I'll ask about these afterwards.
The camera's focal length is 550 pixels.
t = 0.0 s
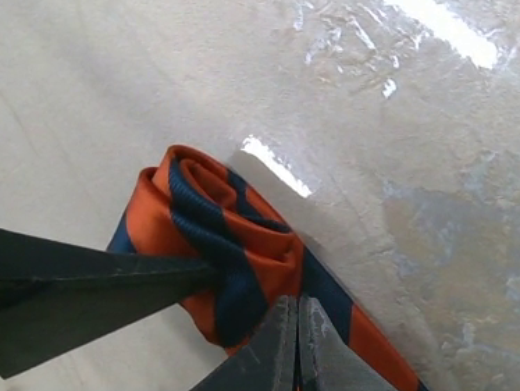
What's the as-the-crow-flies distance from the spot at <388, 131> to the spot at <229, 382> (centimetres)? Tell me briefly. Estimated: 11.1 cm.
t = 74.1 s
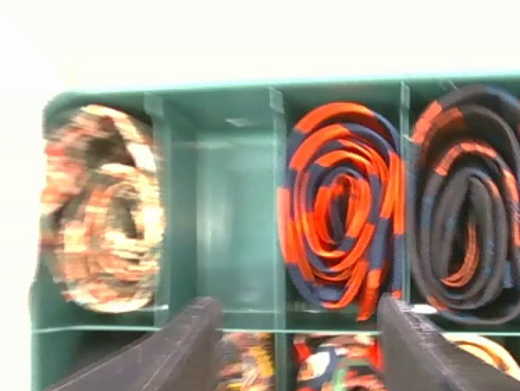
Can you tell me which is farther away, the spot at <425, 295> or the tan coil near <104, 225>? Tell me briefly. The tan coil near <104, 225>, by depth.
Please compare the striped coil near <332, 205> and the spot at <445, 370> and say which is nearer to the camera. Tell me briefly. the spot at <445, 370>
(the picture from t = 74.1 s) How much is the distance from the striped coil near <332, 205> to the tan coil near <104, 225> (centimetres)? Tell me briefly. roughly 12.1 cm
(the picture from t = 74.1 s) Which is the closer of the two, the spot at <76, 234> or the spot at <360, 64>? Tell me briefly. It looks like the spot at <76, 234> is nearer.
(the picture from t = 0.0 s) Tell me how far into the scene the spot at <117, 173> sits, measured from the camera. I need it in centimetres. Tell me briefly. The depth is 23.1 cm.
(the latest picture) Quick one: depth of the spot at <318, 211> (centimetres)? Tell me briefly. Around 27.5 cm.
